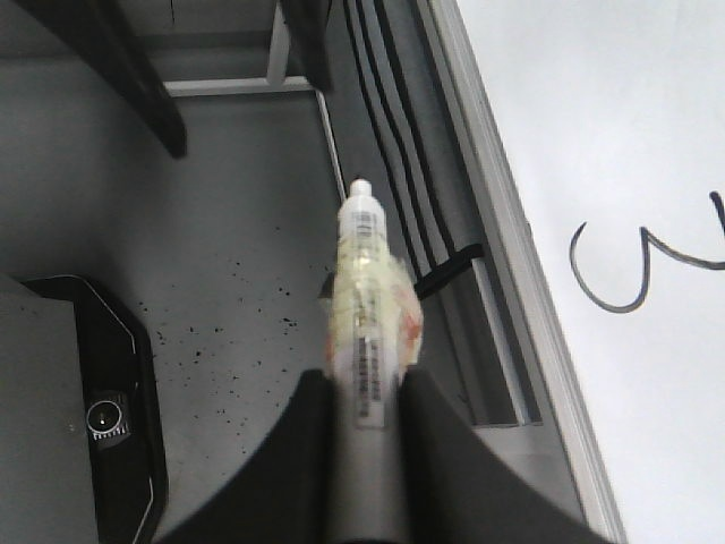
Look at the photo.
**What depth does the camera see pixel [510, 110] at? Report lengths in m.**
0.358 metres

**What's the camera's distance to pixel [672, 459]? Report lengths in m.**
0.287 metres

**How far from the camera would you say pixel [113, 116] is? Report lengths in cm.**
117.6 centimetres

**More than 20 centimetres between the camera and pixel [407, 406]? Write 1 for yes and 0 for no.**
0

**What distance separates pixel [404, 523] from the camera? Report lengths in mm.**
85 millimetres

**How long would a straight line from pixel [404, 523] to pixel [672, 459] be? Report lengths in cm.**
26.0 centimetres

